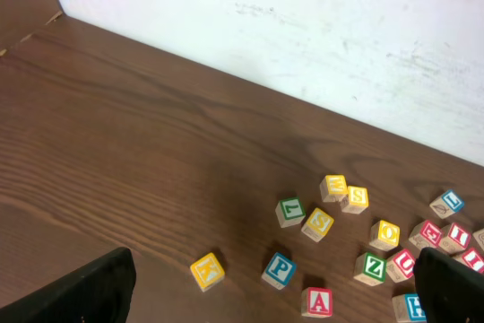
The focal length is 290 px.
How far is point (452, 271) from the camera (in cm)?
7.5
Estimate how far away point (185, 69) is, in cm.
54.1
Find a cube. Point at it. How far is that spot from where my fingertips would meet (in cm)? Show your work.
Where the fingertips would meet: at (270, 265), depth ≈ 9.5 cm
Cube: at (289, 210), depth ≈ 39.7 cm
Forward = object depth − fingertip depth = 39.7 − 9.5 = 30.2 cm
Right of the fingertips ≈ 2.4 cm
Down from the fingertips ≈ 3.2 cm
Total distance = √(forward² + right² + down²) = √(30.2² + 2.4² + 3.2²) = 30.5 cm
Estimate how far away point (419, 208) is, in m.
0.471
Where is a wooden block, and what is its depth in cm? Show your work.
Location: (317, 225)
Opposite edges: (309, 237), (326, 213)
Span in the image = √((326 − 309)² + (237 − 213)²) = 29 px
Actual span ≈ 4.0 cm
Distance from the camera = focal length × actual span / span in the image = 290 × 4.0 / 29 = 40.0 cm
